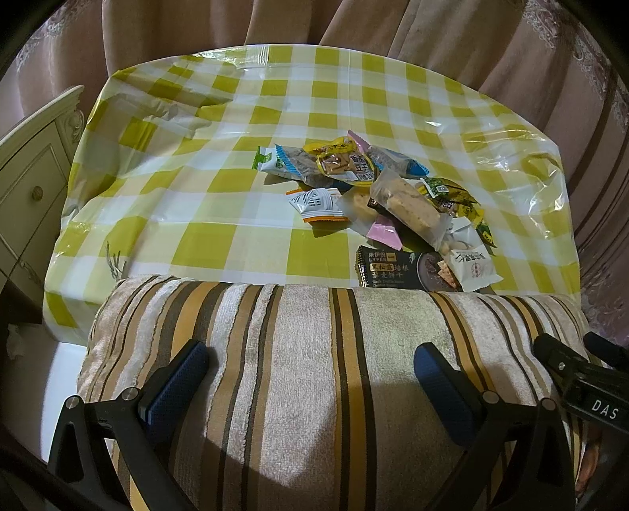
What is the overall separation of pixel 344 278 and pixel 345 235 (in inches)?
2.02

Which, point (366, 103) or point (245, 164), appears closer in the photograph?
point (245, 164)

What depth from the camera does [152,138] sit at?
12.44 inches

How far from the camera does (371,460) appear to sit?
0.214ft

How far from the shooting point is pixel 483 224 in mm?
254

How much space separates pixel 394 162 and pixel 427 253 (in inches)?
6.26

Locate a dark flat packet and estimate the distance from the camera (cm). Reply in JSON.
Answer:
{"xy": [403, 272], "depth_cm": 20.8}

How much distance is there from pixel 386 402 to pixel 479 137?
547mm

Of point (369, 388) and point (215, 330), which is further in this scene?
point (215, 330)

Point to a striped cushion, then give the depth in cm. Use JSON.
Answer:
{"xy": [315, 376], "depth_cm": 9.6}

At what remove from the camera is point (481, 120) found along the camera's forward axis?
0.393 meters

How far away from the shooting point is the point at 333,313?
12.5cm

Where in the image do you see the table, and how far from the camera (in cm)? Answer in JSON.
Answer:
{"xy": [196, 197], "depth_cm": 26.5}

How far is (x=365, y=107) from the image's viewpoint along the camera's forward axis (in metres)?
0.446

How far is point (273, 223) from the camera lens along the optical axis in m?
0.248

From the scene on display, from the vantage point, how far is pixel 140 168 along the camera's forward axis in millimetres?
305

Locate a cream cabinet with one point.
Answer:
[33,181]

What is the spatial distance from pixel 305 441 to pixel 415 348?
0.068 m

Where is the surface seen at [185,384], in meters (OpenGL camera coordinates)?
(-0.052, -0.051, -0.078)

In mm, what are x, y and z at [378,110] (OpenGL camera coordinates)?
(137, 314, -447)
